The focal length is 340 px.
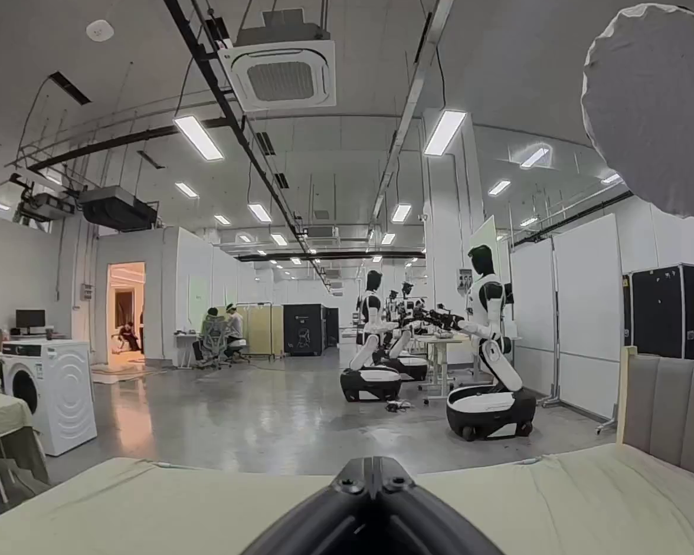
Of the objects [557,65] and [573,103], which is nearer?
[557,65]

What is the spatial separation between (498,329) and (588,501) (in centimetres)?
182.0

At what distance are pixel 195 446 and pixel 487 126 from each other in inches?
301.44

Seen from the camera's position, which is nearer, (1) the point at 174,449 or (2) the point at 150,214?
(1) the point at 174,449

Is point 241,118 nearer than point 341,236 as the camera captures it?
Yes

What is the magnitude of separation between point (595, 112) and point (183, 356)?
7.353m

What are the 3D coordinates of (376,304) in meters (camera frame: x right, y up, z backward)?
(0.342, -0.311, -3.837)

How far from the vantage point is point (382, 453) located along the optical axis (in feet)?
7.261

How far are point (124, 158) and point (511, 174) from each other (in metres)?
9.526

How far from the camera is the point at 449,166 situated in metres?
6.209

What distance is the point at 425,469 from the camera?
187.3 centimetres

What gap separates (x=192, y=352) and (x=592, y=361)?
22.747 ft

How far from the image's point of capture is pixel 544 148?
22.370 feet

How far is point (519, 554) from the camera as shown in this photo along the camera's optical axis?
0.464 metres

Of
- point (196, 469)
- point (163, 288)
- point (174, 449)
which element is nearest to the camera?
point (196, 469)

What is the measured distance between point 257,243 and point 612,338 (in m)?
8.277

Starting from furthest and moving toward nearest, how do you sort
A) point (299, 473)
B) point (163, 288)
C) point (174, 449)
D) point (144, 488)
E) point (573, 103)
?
point (163, 288) > point (573, 103) > point (174, 449) > point (299, 473) > point (144, 488)

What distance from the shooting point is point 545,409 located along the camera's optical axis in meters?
2.765

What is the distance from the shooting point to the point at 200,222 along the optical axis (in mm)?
8649

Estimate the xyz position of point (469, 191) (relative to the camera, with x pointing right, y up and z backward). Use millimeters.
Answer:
(2308, 1693, -6035)

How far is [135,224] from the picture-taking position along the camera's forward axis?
6.464 m

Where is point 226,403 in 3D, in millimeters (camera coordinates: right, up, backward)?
(-1509, -1524, -3786)

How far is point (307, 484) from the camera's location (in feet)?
2.961
